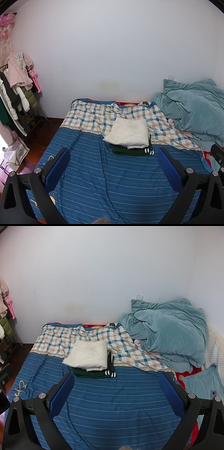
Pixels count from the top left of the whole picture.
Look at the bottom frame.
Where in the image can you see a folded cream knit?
[87, 356]

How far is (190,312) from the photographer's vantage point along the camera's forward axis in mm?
1101

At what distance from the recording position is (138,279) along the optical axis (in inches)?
52.42

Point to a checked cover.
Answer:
(55, 338)

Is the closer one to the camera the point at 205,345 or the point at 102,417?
the point at 102,417

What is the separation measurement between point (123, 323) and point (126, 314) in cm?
16.4

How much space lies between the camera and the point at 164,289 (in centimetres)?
141.5

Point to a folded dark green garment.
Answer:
(96, 373)

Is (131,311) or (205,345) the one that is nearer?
(205,345)

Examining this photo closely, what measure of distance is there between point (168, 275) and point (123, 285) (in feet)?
2.384

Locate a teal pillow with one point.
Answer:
[205,386]

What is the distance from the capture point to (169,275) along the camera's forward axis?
1241mm

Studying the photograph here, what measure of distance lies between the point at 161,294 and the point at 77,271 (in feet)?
4.343

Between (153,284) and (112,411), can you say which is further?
(153,284)

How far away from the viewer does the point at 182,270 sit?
1134 mm

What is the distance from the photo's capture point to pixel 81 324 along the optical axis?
71.29 inches

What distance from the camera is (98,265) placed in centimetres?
116.7

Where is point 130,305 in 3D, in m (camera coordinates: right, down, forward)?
(0.295, -0.534, 1.624)

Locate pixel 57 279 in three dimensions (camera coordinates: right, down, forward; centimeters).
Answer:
(-81.3, -85.2, 121.8)

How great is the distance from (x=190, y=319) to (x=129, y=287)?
38.60 inches

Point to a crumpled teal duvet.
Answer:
[170, 333]

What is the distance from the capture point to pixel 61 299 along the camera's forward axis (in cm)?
145.6
